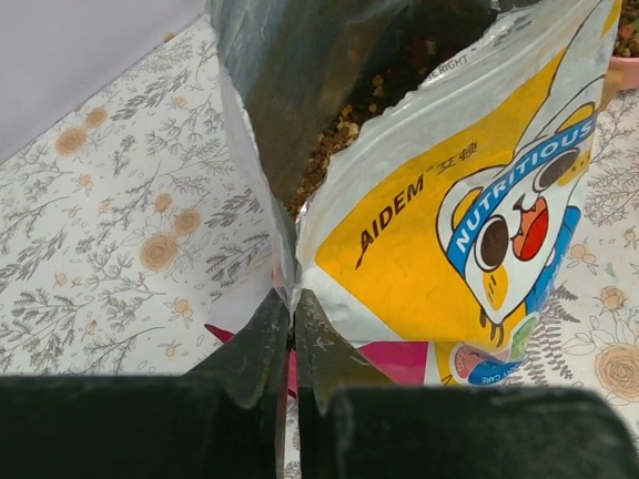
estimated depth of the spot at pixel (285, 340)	10.3 cm.
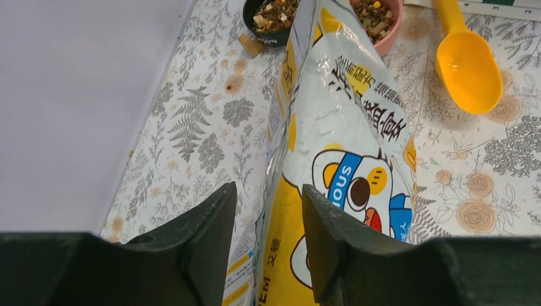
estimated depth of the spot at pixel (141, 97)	58.8 cm.
